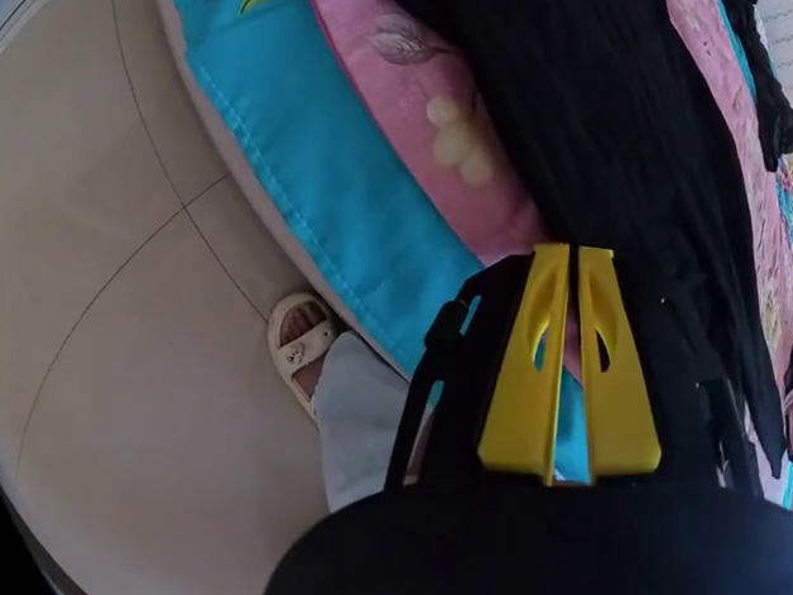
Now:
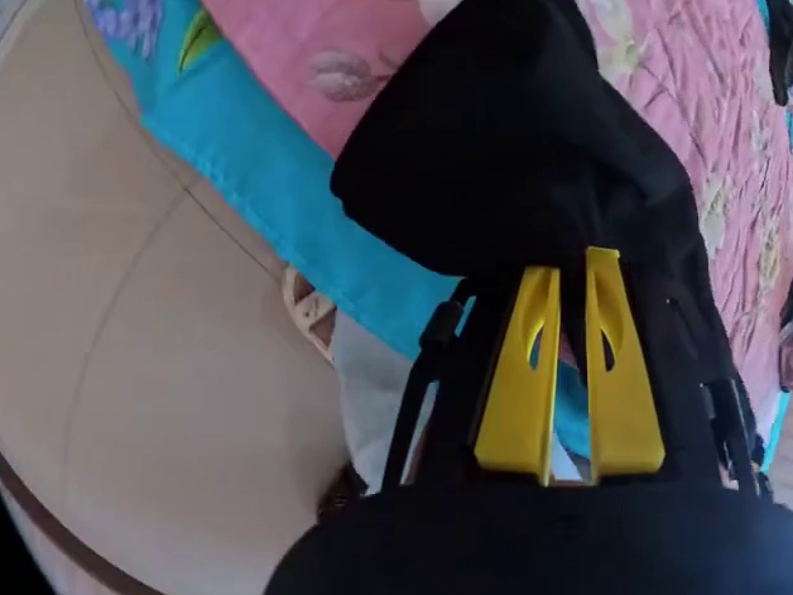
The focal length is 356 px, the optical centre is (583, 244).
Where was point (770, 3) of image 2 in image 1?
[757, 79]
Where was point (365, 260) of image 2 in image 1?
[383, 246]
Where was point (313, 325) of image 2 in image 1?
[297, 371]
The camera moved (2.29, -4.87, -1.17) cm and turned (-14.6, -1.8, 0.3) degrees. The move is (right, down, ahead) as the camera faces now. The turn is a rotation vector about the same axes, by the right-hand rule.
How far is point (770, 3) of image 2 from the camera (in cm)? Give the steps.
Match in image 1: (757, 79)
Lens distortion: too large to triangulate
Estimated depth ≈ 73.0 cm
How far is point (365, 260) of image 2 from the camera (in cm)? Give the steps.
Match in image 1: (383, 246)
Lens distortion: too large to triangulate
Estimated depth ≈ 17.3 cm
